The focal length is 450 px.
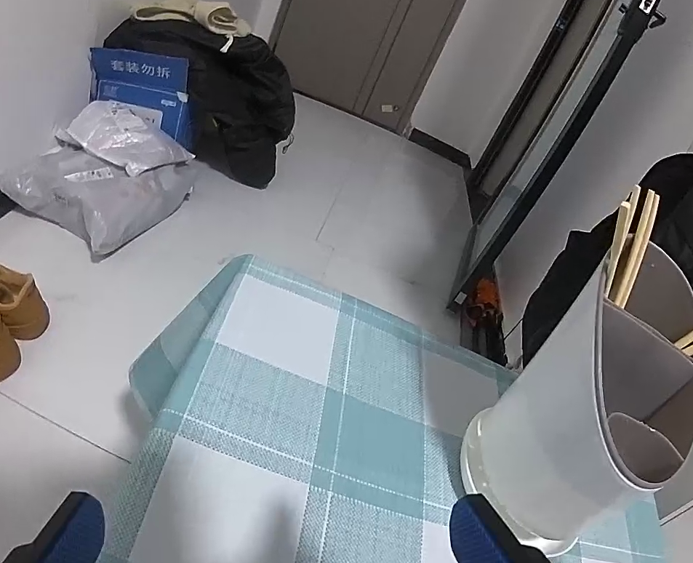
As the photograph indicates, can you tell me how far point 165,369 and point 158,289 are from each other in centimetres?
50.1

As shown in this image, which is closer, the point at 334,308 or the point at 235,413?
the point at 235,413

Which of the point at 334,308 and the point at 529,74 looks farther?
the point at 529,74

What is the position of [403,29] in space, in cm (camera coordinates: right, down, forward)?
(34.7, -135.1, 210.7)

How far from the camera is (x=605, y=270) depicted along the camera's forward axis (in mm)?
203

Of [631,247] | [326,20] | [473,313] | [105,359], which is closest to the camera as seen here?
[631,247]

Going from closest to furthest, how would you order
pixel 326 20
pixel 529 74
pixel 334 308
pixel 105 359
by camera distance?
pixel 334 308 < pixel 105 359 < pixel 529 74 < pixel 326 20

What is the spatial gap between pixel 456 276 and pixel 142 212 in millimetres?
920

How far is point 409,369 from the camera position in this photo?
1.052 ft

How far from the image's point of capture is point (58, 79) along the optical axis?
859 mm

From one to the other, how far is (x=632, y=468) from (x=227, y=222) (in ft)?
3.528

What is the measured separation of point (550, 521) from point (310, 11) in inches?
98.87

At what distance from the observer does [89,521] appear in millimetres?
81

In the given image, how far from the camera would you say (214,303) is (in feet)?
1.188

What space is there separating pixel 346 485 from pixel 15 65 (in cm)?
102.9

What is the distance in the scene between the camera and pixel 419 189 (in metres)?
1.857

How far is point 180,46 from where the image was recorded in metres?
0.979

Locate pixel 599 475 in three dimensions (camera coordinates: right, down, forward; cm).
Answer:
(12.9, 8.5, 18.1)

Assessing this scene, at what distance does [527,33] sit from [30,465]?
258.5 cm

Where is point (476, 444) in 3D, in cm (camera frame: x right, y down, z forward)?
(8.4, 9.6, 25.8)

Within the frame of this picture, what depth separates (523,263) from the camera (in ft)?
3.914

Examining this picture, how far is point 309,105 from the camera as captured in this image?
2248 millimetres

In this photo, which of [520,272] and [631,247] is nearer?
[631,247]
